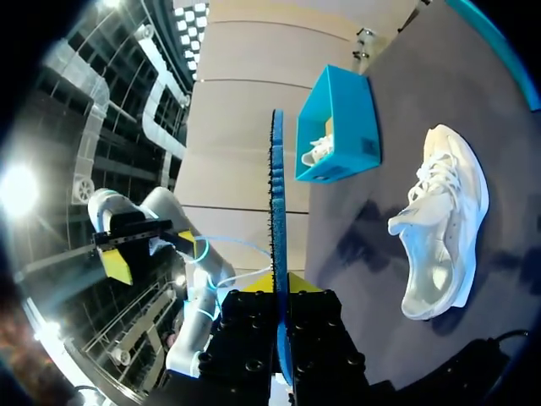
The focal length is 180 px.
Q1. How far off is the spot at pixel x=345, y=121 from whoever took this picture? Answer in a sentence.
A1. From the viewpoint of this photo, the spot at pixel x=345, y=121 is 37.9 cm away.

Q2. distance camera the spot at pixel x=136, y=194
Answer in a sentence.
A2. The spot at pixel x=136, y=194 lies at roughly 425.0 cm from the camera.

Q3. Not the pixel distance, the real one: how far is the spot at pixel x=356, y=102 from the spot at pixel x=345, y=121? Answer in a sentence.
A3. The straight-line distance between the spot at pixel x=356, y=102 and the spot at pixel x=345, y=121 is 8.5 cm.

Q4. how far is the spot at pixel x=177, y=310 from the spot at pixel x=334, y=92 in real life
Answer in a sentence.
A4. The distance from the spot at pixel x=334, y=92 to the spot at pixel x=177, y=310 is 818.5 cm.

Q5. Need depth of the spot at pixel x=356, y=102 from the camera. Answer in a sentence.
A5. The distance between the lens and the spot at pixel x=356, y=102 is 38.8 cm.

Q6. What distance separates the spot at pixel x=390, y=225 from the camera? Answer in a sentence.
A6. Along the camera's viewing axis, the spot at pixel x=390, y=225 is 17.1 cm out.

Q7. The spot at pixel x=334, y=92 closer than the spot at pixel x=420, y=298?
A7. no

